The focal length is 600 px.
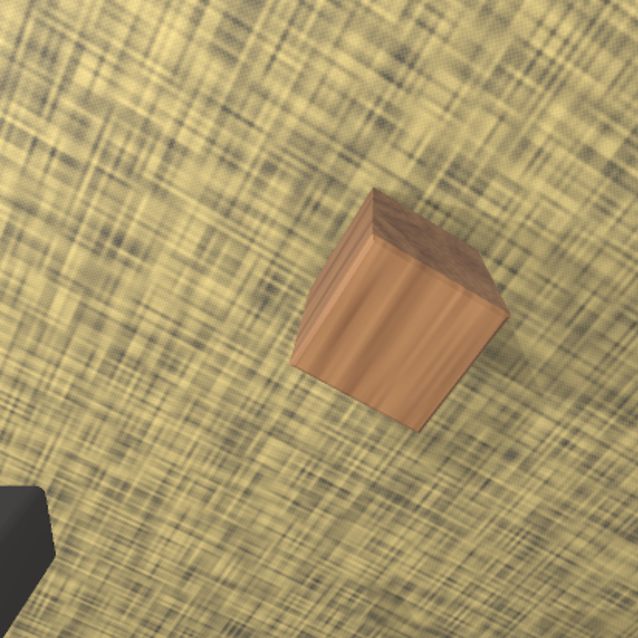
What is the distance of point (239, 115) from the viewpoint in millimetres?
176

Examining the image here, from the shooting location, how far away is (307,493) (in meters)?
0.23

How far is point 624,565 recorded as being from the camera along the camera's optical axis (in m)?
0.23

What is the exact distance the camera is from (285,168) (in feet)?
0.60

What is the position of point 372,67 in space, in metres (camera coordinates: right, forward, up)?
(0.015, 0.167, 0.072)

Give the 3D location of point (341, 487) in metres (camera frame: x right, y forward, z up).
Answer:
(0.009, 0.230, -0.064)

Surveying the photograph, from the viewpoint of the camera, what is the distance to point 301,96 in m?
0.17

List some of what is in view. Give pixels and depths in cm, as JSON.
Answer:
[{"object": "block", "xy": [398, 313], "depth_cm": 14.1}]

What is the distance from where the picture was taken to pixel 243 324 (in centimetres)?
20.5

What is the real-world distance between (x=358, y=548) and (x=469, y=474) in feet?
0.18

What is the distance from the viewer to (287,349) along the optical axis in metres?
0.21

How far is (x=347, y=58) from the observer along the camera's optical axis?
6.57 inches

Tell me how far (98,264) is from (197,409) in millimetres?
62

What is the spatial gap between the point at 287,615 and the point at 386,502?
0.07 m
